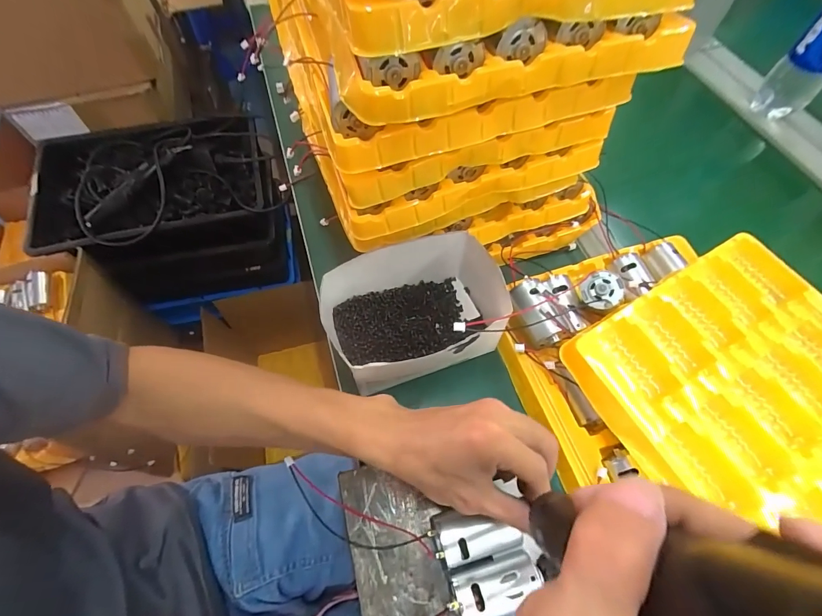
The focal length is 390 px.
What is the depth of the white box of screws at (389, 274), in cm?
35.6
